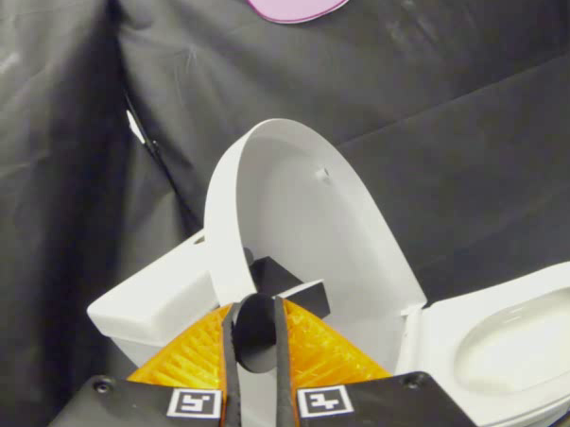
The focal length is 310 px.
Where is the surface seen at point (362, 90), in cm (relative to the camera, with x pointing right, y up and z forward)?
(16.1, 28.1, 56.6)

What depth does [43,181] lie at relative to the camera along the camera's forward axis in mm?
344

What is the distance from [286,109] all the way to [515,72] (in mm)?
570

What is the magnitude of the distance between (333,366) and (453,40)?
71.8 centimetres

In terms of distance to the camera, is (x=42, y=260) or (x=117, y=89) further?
(x=117, y=89)

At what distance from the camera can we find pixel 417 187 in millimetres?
625

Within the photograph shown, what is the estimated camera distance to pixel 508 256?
2.166 ft

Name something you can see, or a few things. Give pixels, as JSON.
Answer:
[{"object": "white cistern", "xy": [153, 299]}, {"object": "white toilet lid", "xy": [304, 229]}, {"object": "open bowl", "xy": [536, 347]}]

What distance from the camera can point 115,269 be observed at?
0.43m

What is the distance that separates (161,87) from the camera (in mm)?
586

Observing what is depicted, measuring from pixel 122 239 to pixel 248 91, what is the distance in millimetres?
416

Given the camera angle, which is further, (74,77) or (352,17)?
(352,17)

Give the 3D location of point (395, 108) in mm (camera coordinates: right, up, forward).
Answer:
(231, 241, 572)

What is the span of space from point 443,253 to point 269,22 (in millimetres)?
721

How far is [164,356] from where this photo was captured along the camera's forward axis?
9.2cm

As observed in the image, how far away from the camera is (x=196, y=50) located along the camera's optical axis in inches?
22.51

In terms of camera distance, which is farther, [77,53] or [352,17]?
[352,17]

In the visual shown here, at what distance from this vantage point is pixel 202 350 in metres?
0.10
